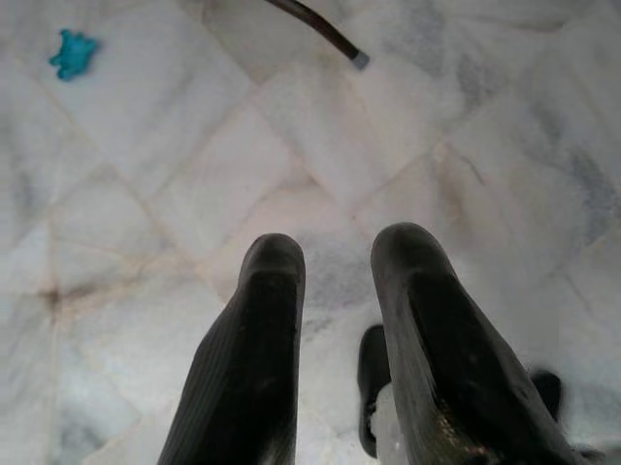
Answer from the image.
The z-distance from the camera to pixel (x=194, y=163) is 26.6 inches.
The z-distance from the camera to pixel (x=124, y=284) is 26.0 inches.
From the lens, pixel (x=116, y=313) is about 25.8 inches away.
